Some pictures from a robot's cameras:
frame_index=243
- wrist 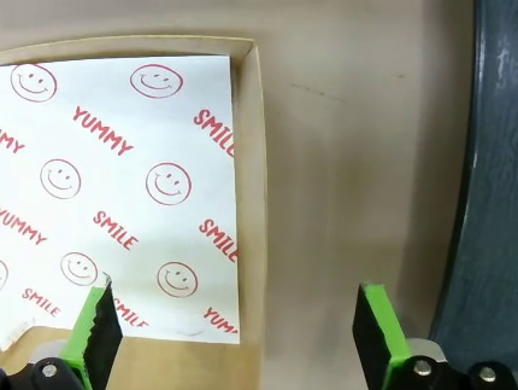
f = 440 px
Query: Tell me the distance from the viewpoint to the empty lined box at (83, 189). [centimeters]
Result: About 16.8 cm.
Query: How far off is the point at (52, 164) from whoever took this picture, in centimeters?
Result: About 16.0 cm.
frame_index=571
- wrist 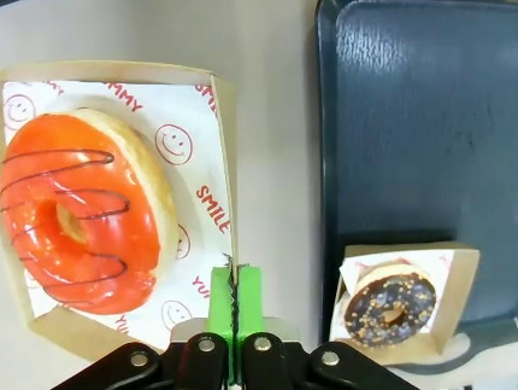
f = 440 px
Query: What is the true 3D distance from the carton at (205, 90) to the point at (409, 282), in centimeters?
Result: About 31.0 cm.
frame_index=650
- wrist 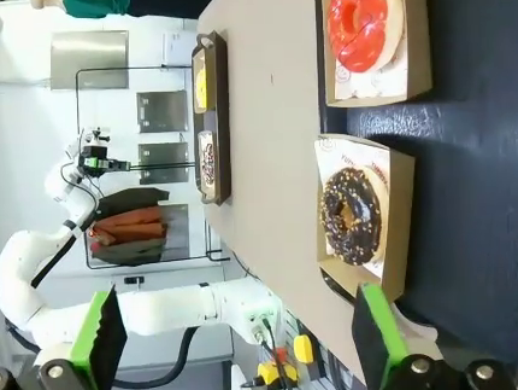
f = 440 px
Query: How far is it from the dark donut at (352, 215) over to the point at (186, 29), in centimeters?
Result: About 443.8 cm.
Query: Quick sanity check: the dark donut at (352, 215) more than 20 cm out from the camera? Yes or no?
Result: Yes.
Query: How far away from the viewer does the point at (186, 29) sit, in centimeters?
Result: About 437.5 cm.
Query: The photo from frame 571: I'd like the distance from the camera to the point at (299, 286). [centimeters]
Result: About 42.7 cm.
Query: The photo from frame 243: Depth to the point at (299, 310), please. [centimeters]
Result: About 18.8 cm.
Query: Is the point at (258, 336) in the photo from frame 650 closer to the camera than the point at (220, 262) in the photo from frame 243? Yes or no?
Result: No.
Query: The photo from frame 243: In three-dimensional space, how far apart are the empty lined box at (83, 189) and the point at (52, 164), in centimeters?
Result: About 1.7 cm.
